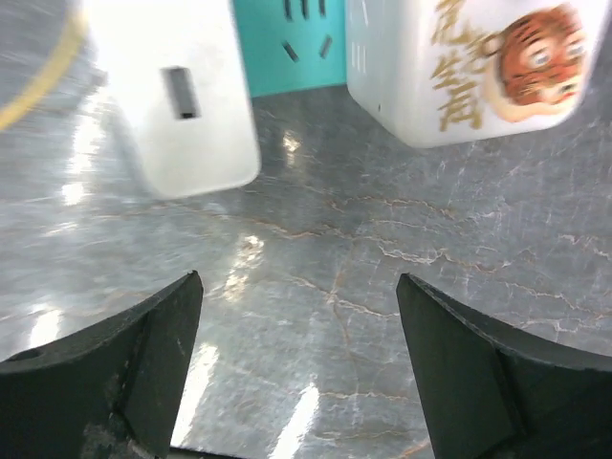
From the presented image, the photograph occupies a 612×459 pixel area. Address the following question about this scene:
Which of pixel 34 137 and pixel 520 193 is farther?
pixel 520 193

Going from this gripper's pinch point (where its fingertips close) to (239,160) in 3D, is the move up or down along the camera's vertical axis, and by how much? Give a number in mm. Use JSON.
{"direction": "up", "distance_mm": 40}

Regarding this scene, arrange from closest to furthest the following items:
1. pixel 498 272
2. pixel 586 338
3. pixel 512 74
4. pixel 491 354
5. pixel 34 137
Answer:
1. pixel 491 354
2. pixel 512 74
3. pixel 34 137
4. pixel 498 272
5. pixel 586 338

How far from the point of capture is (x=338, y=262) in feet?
0.697

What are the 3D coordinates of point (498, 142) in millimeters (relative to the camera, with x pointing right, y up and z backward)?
(105, 48, -200)

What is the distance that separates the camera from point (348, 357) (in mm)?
240

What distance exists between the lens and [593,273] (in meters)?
0.246

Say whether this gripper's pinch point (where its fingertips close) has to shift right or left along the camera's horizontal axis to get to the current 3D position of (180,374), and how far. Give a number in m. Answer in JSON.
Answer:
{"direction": "left", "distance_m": 0.039}

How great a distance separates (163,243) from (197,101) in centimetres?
11.7

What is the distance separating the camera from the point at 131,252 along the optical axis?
192 mm

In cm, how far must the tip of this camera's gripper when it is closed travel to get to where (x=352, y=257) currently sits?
7.1

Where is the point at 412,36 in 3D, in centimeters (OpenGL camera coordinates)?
(2.7, 4.8, -9.2)

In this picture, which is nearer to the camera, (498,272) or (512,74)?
(512,74)

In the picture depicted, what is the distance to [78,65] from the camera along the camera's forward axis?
15.7cm

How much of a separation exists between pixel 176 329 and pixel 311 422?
0.176 metres

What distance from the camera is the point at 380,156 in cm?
19.3

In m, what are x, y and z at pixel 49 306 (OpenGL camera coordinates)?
(-0.135, -0.040, -0.196)

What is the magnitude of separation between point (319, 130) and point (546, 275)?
17.8cm

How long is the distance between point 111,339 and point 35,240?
5.27 inches

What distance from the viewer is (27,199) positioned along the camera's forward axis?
0.174 meters

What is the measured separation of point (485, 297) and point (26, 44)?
10.79 inches

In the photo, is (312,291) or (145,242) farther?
(312,291)

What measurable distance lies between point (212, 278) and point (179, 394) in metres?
0.087

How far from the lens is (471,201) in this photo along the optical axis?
0.693 feet

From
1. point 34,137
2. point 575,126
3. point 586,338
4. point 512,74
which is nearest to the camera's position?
point 512,74

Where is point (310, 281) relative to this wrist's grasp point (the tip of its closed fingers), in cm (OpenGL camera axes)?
(0.5, -0.9, -6.6)

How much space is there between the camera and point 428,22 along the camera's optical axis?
89 millimetres
